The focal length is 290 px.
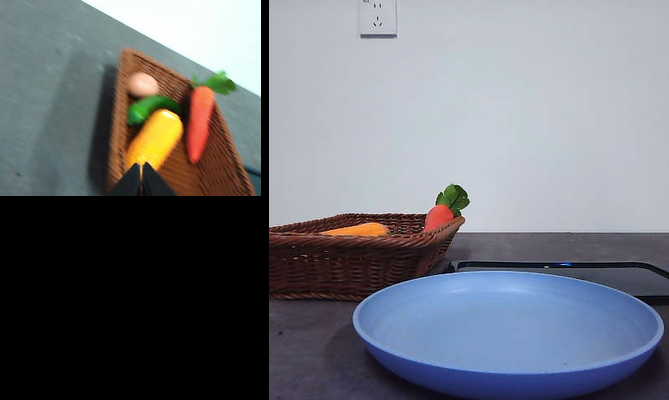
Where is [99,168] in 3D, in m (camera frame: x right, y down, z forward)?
(-0.036, 0.082, 0.336)

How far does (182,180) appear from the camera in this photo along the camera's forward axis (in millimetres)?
380

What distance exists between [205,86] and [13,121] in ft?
1.027

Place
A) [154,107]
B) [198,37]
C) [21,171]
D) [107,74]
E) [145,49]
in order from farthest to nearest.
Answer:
1. [198,37]
2. [145,49]
3. [107,74]
4. [154,107]
5. [21,171]

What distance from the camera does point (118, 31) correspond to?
691 mm

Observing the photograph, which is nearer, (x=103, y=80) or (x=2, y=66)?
(x=2, y=66)

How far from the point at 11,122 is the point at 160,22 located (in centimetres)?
54.4

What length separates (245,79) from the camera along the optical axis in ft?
2.967

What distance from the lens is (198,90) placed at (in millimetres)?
483

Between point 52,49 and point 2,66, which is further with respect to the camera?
point 52,49

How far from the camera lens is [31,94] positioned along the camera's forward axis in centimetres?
37.0

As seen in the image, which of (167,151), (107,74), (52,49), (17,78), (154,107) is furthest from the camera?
(107,74)

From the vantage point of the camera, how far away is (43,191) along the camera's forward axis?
0.913ft

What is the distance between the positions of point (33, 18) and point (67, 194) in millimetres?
347

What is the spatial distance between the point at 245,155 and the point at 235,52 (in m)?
0.383

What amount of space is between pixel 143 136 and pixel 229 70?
2.054ft

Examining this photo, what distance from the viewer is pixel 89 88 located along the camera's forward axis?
0.447 m

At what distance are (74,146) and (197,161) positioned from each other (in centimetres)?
18.9

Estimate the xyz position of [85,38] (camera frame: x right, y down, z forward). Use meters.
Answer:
(-0.088, -0.118, 0.573)

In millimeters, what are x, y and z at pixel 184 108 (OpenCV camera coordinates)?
(95, 19, 508)

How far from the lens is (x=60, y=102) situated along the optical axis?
0.387 meters

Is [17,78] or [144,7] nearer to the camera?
[17,78]

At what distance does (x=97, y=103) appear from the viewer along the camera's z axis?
430mm
